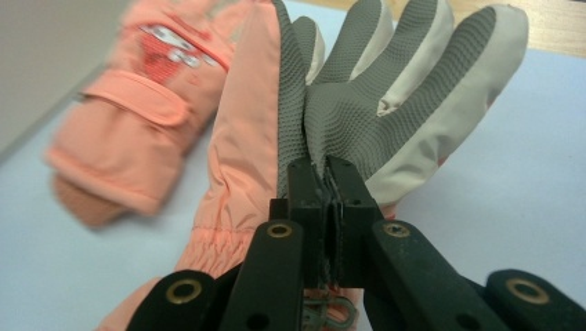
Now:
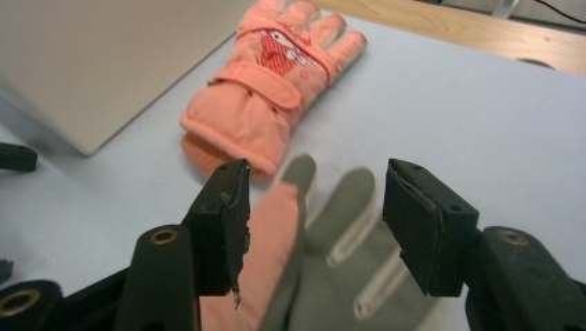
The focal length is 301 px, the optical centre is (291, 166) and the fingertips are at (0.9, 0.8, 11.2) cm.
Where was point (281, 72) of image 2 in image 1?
[163, 78]
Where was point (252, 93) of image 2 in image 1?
[122, 110]
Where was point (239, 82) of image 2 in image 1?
[104, 97]
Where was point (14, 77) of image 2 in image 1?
out of view
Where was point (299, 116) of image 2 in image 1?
[195, 130]
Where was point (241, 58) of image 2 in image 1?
[113, 65]
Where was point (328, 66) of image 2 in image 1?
[229, 65]
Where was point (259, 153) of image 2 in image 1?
[130, 187]
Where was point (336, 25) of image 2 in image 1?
[248, 10]
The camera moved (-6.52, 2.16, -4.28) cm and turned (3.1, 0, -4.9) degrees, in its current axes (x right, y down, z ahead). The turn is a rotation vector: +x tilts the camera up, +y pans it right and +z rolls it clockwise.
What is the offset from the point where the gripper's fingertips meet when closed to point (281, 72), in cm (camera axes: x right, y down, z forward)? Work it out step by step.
Same point in image 1: (163, 78)
Lens distortion: small
Corrected for the turn = (163, 78) rotated by (-3.1, 0, 4.9) degrees = (172, 85)
Shift in x = 172 - 281 = -109 px
Pixels from centre = 172 - 291 = -119 px
Depth = (focal length * move right - pixels from centre * move ahead) / shift = (301 * (-6.52) - (-119) * (-4.28)) / (-109) = (-1962.52 - 509.32) / (-109) = -2471.84 / (-109) = 22.7 cm
Right of the camera = (x - centre x) * depth / focal length = (281 - 291) * 22.7 / 301 = -0.8 cm
Down from the camera = (y - centre y) * depth / focal length = (72 - 166) * 22.7 / 301 = -7.1 cm
Offset = (right, down, depth) - fingertips = (-0.8, -7.1, 22.7) - (0.9, 0.8, 11.2) = (-1.7, -7.9, 11.5) cm
Between the fingers? no
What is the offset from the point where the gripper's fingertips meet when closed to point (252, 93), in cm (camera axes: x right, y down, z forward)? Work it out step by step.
Same point in image 1: (122, 110)
Lens distortion: small
Corrected for the turn = (122, 110) rotated by (-3.1, 0, 4.9) degrees = (128, 113)
Shift in x = 128 - 252 = -124 px
Pixels from centre = 128 - 291 = -163 px
Depth = (focal length * move right - pixels from centre * move ahead) / shift = (301 * (-6.52) - (-163) * (-4.28)) / (-124) = (-1962.52 - 697.64) / (-124) = -2660.16 / (-124) = 21.5 cm
Right of the camera = (x - centre x) * depth / focal length = (252 - 291) * 21.5 / 301 = -2.8 cm
Down from the camera = (y - centre y) * depth / focal length = (93 - 166) * 21.5 / 301 = -5.2 cm
Offset = (right, down, depth) - fingertips = (-2.8, -5.2, 21.5) - (0.9, 0.8, 11.2) = (-3.7, -6.0, 10.3) cm
Between the fingers? no
